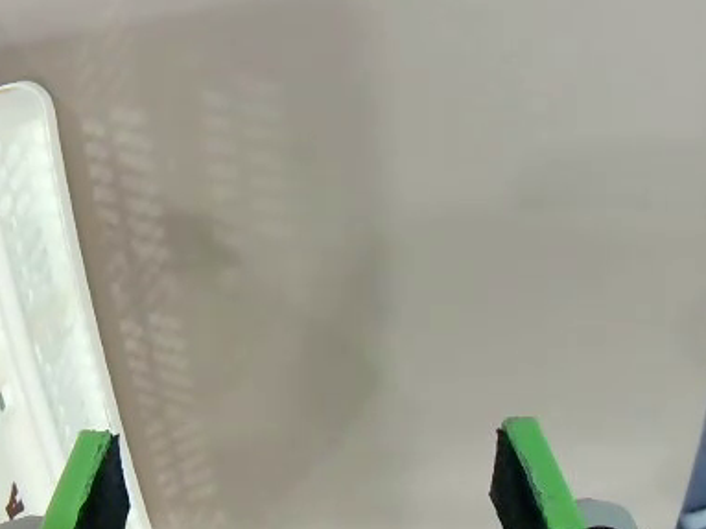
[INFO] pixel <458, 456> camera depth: 37.8 cm
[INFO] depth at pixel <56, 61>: 29.0 cm
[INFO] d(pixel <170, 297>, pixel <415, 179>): 13.7 cm
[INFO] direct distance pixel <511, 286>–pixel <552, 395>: 7.5 cm
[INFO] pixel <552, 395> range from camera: 36.9 cm
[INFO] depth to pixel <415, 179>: 32.2 cm
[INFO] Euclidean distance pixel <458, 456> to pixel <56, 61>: 30.6 cm
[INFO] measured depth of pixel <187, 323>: 33.9 cm
